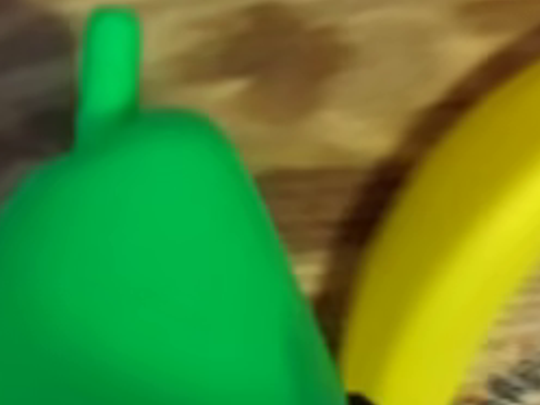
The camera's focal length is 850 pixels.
(1) What's the camera depth reading for point column 64, row 7?
Solution: Roughly 180 mm
(2) Please verify whether the lens is less than 150 mm from the pear at column 120, row 401.
Solution: Yes
